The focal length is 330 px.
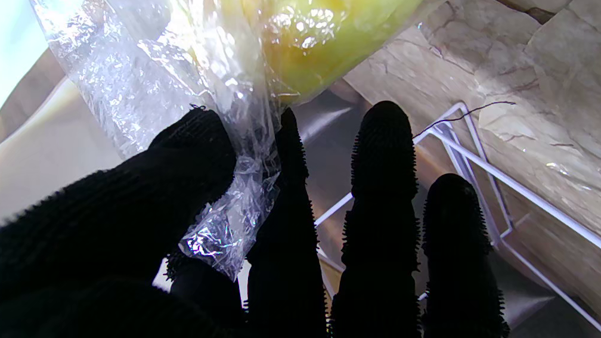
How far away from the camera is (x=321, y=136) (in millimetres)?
578

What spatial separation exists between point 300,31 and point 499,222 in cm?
39.6

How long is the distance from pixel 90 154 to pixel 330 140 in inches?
22.75

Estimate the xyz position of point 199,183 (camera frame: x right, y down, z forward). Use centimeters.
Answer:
(-2.5, 0.4, 8.0)

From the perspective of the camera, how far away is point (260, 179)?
11.3 cm

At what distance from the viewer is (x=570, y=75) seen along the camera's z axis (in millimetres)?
134

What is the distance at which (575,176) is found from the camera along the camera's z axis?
0.188 m

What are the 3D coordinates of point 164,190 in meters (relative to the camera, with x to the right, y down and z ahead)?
(-0.029, 0.005, 0.070)

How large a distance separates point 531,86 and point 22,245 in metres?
0.199

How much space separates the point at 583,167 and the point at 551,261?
0.251 metres

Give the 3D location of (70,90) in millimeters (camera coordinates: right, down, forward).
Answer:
(-621, -211, 865)

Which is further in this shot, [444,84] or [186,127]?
[444,84]

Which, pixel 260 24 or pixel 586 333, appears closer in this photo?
pixel 260 24

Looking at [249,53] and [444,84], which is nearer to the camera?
[249,53]

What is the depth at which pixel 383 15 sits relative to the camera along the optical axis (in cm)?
9.2

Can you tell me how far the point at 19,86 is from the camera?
910mm

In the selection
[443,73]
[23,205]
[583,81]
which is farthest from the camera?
[23,205]

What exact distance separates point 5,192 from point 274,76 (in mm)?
1074

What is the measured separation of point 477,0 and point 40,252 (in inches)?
7.14

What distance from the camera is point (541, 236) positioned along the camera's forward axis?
0.332m

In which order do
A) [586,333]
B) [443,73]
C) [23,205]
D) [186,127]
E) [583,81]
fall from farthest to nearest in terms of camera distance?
1. [23,205]
2. [586,333]
3. [443,73]
4. [583,81]
5. [186,127]

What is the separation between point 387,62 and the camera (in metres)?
0.322

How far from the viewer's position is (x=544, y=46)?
0.441 ft
